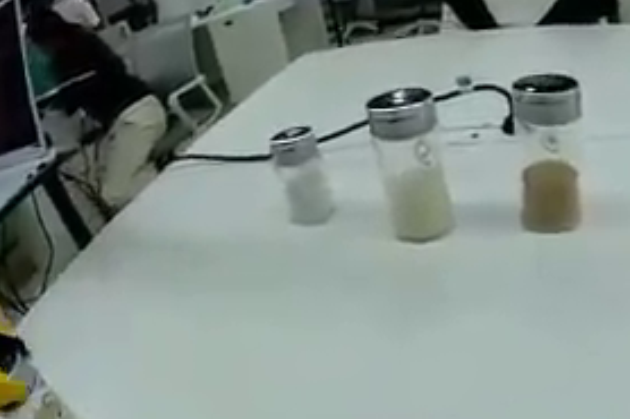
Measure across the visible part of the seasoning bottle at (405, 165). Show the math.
Real span ~ 5.0 cm
Edge pixels: (381, 170), (441, 160)
Apparent span = sqrt((441 - 381)**2 + (170 - 160)**2) = 61 px
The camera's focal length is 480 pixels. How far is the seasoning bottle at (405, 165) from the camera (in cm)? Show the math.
Depth = focal length * real span / apparent span = 480 * 5.0 / 61 = 39.3 cm
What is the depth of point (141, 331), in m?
0.40
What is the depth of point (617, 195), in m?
0.41
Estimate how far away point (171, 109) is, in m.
1.98
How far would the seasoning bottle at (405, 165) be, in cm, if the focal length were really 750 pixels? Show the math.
Depth = focal length * real span / apparent span = 750 * 5.0 / 61 = 61.5 cm
